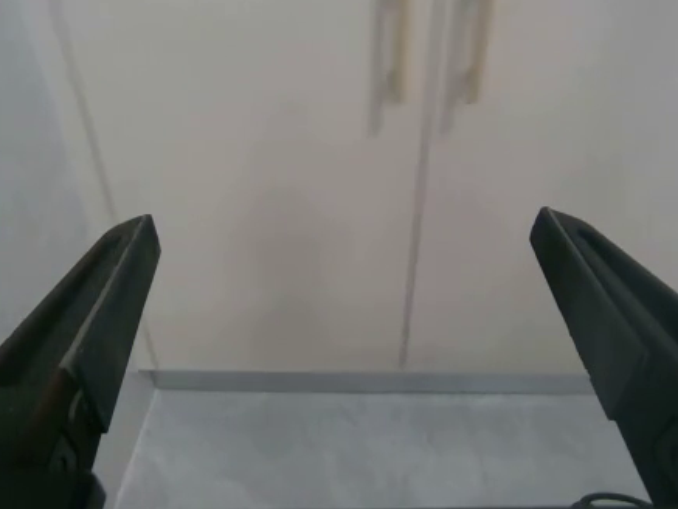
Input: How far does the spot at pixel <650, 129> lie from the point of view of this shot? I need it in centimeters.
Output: 59.0
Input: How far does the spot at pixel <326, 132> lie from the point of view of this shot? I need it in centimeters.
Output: 58.0
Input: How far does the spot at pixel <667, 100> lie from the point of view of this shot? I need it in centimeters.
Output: 57.0
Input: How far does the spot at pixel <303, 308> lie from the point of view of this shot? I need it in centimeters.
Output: 73.0
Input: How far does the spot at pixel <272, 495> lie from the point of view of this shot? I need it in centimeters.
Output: 75.3
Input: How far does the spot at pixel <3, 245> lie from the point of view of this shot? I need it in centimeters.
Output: 48.5
